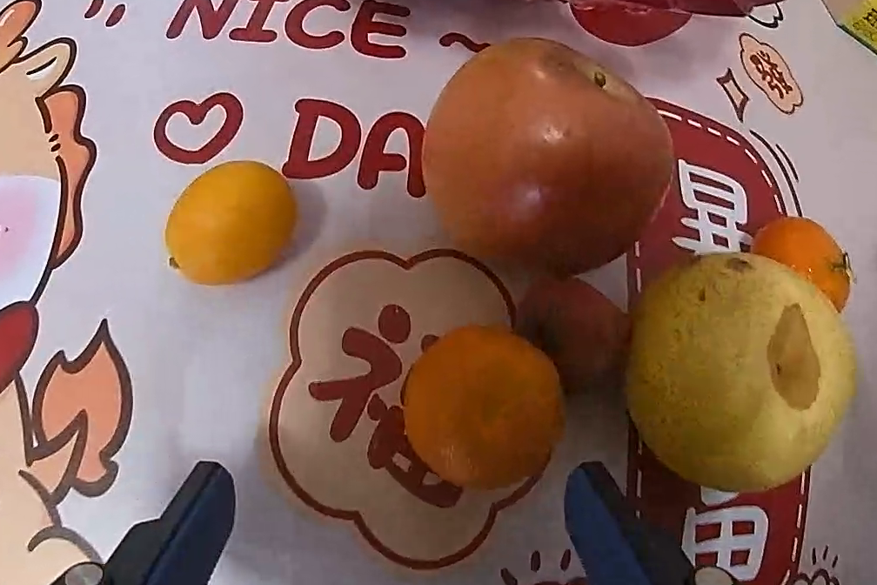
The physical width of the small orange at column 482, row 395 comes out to 0.038 m.
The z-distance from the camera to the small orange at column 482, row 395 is 0.120 m.
